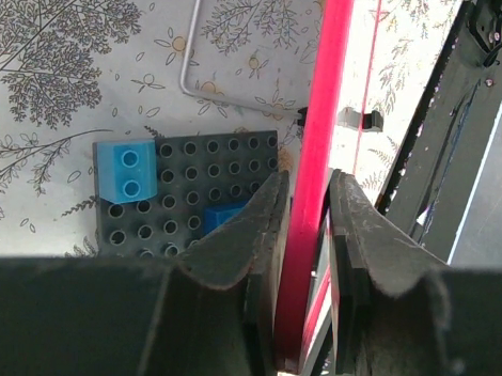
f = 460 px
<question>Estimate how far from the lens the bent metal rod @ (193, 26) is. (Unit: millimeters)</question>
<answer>307</answer>
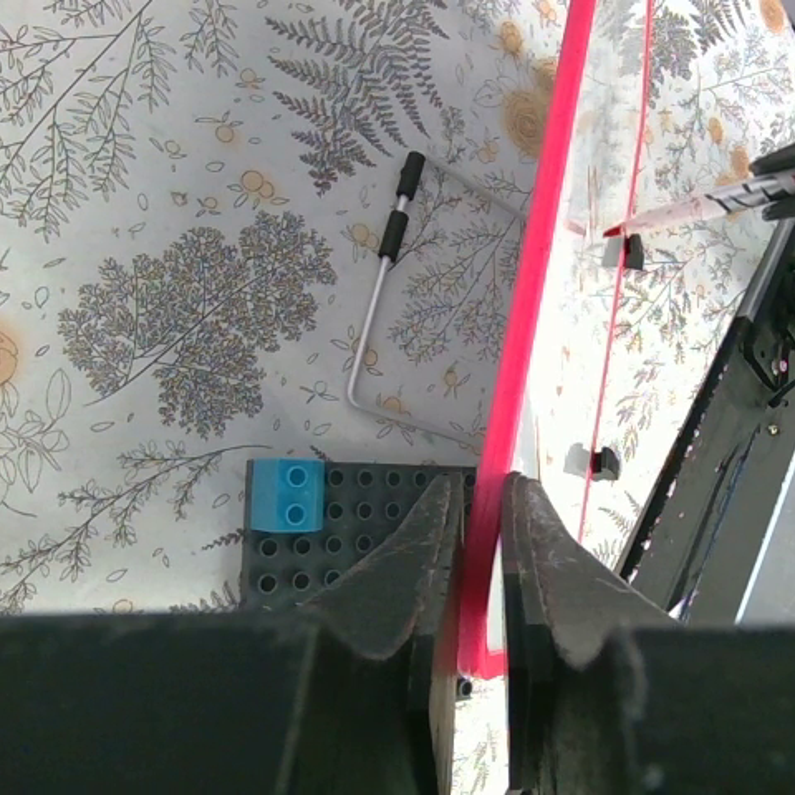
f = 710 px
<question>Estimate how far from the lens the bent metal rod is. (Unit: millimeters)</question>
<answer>378</answer>
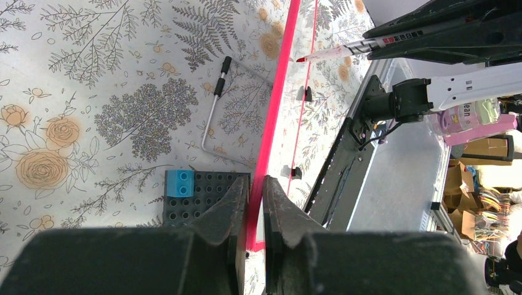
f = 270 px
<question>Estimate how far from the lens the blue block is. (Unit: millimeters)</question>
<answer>316</answer>
